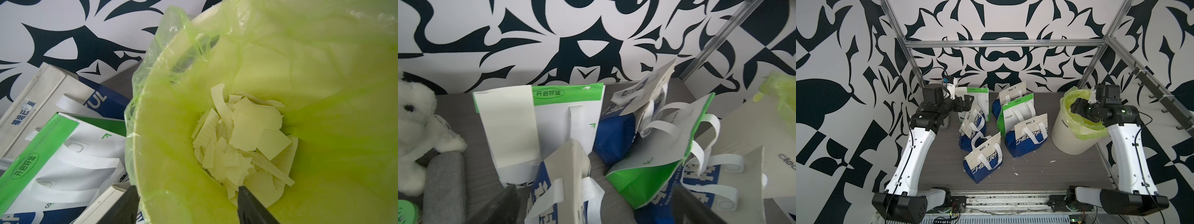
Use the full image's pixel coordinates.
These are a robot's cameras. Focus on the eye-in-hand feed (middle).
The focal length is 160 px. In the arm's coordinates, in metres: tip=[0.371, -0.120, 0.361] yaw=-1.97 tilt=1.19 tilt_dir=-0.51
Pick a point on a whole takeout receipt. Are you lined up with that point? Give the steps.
Whole takeout receipt: pixel (508, 125)
Where the gripper would land if lowered vertically: (569, 217)
Gap right in the image: about -0.100 m
Gap up in the image: about 0.110 m
Image right, in the arm's axes = (cos(yaw), sin(yaw)) = (cos(-1.97), sin(-1.97)) = (-0.389, -0.921)
Image up, in the arm's axes = (-sin(yaw), cos(yaw)) = (0.921, -0.389)
Move = gap right * image right + gap up * image up = -0.100 * (-0.389, -0.921) + 0.110 * (0.921, -0.389) = (0.140, 0.049) m
Target = tip + move = (0.371, -0.120) + (0.140, 0.049) = (0.511, -0.071) m
Length of the move = sqrt(0.140^2 + 0.049^2) = 0.148 m
Lined up (within 0.02 m)? 0.148 >= 0.02, so no
